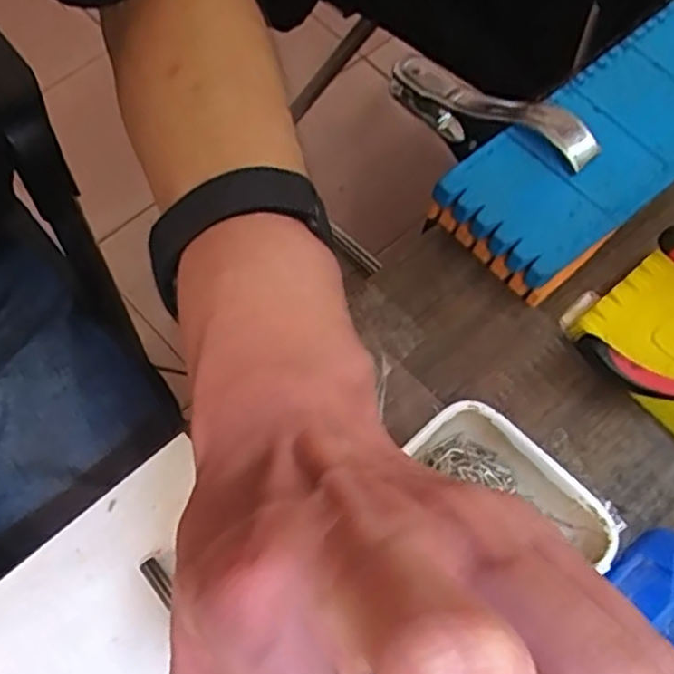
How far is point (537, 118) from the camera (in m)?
0.346
